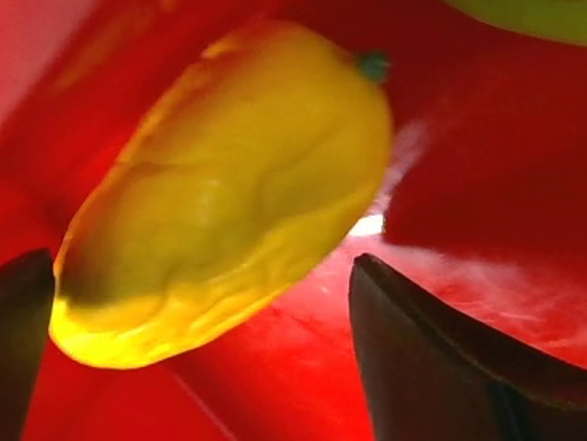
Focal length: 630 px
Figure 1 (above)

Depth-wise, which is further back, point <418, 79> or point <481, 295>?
point <481, 295>

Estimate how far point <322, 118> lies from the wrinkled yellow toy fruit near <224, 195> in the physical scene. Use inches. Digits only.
0.9

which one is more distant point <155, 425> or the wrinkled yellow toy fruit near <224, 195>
point <155, 425>

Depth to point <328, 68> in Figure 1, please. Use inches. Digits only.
4.8

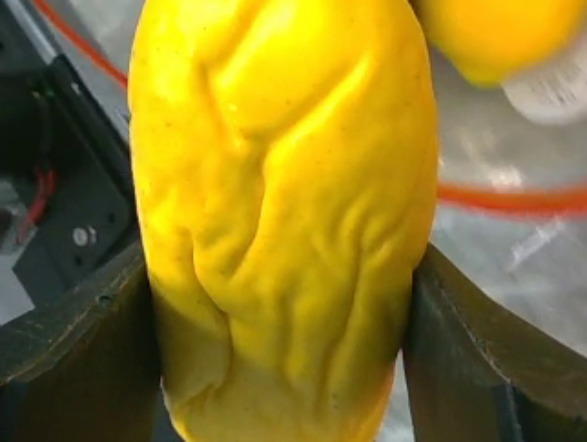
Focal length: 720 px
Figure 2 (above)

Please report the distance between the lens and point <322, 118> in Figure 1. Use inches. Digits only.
4.8

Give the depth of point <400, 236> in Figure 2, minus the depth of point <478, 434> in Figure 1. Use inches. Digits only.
1.3

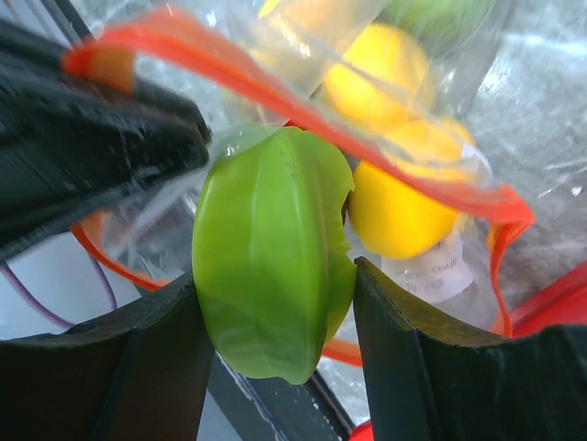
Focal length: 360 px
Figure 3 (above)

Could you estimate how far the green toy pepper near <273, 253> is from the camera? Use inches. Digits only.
4.1

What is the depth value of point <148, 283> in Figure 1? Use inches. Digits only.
5.0

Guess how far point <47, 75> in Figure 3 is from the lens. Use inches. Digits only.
2.7

